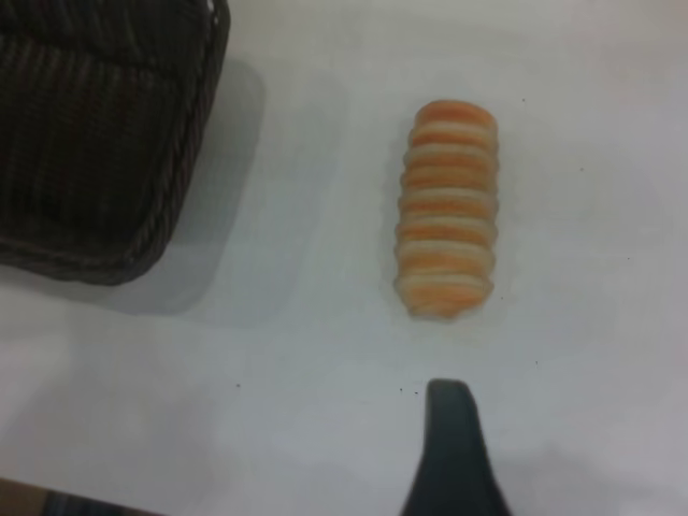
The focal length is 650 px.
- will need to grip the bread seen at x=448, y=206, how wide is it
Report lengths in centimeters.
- Looks like 6.2 centimeters.
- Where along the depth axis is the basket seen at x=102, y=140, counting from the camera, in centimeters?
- It's 47.8 centimeters away.
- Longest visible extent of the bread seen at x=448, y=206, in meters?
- It measures roughly 0.141 meters.
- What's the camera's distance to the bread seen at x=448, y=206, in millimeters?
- Roughly 404 millimeters from the viewpoint.
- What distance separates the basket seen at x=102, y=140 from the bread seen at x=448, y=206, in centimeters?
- roughly 25.7 centimeters
